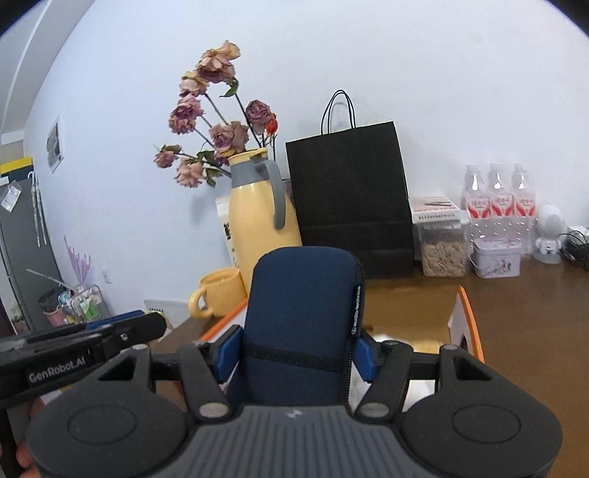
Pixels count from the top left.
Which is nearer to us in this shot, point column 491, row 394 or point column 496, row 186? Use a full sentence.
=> Of point column 491, row 394 and point column 496, row 186, the lower depth value goes to point column 491, row 394.
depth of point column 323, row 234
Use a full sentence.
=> Point column 323, row 234 has a depth from the camera of 616 mm.
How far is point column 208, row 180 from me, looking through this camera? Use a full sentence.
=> The camera sees point column 208, row 180 at a depth of 610 mm.
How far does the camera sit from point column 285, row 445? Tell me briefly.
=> Point column 285, row 445 is at a depth of 45 mm.
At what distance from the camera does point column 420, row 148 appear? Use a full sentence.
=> The range from the camera to point column 420, row 148 is 550 mm.
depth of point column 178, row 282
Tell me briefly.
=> The depth of point column 178, row 282 is 1073 mm.
